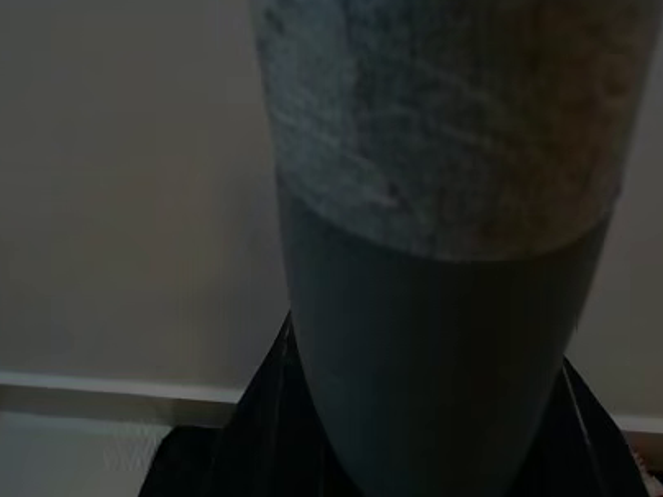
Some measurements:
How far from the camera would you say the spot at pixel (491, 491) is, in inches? 2.6 inches
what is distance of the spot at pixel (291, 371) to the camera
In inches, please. 3.0 inches
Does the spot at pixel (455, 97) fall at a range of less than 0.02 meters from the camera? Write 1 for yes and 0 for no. 0
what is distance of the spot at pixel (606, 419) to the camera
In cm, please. 7.4 centimeters
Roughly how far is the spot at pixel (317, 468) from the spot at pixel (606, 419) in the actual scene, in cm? 3.3 centimeters
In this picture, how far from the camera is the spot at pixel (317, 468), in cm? 6.6 centimeters
